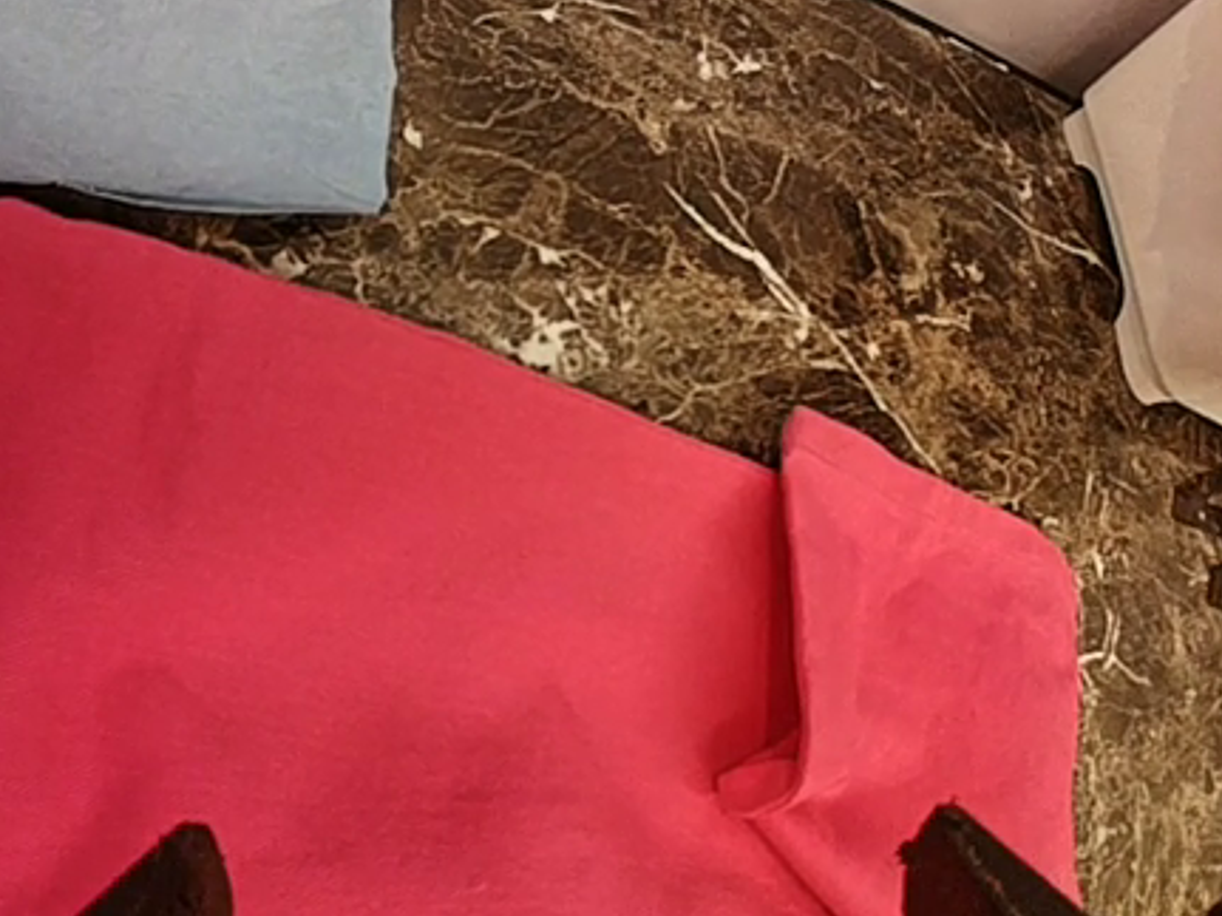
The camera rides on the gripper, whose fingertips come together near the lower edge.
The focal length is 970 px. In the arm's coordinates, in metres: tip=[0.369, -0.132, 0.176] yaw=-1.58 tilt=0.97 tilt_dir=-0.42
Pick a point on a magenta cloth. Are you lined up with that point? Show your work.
Magenta cloth: at (83, 540)
Where the gripper would land if lowered vertically: (259, 814)
Gap right in the picture ≈ -0.048 m
Gap up in the picture ≈ 0.062 m
Picture right, in the arm's axes = (cos(yaw), sin(yaw)) = (cos(-1.58), sin(-1.58)) = (-0.009, -1.000)
Picture up, in the arm's axes = (-sin(yaw), cos(yaw)) = (1.000, -0.009)
Move = gap right × picture right + gap up × picture up = -0.048 × (-0.009, -1.000) + 0.062 × (1.000, -0.009) = (0.062, 0.047) m
Target = tip + move = (0.369, -0.132) + (0.062, 0.047) = (0.431, -0.085) m
Distance to move = √(0.062² + 0.047²) = 0.078 m
Lined up (within 0.02 m)? 0.078 ≥ 0.02, so no
